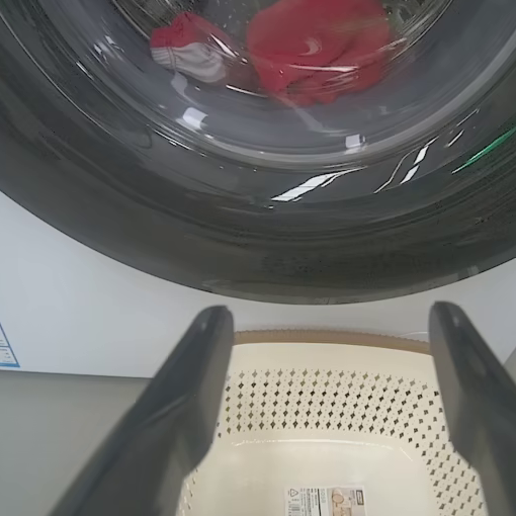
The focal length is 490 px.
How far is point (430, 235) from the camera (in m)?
0.366
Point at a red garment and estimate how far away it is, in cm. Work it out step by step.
Position in the image: (318, 37)
Edge pixels: (254, 68), (383, 12)
Span in pixels = √((383 − 254)² + (68 − 12)²) = 141 px
Real span ≈ 11.1 cm
Distance from the camera = focal length × real span ÷ span in pixels = 490 × 11.1 ÷ 141 = 38.6 cm
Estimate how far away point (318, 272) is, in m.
0.386
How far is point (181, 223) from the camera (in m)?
0.354
